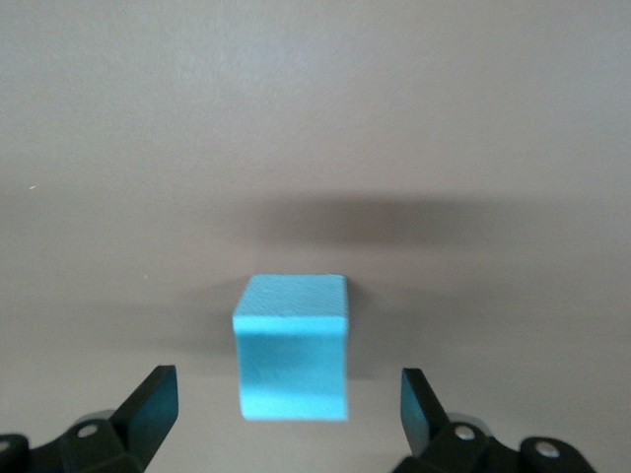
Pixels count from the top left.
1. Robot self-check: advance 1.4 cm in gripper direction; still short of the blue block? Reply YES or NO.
YES
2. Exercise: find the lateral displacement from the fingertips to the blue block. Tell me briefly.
Probably 0.3 cm left.
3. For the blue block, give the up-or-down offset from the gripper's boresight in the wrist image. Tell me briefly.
1.4 cm up relative to the gripper axis.
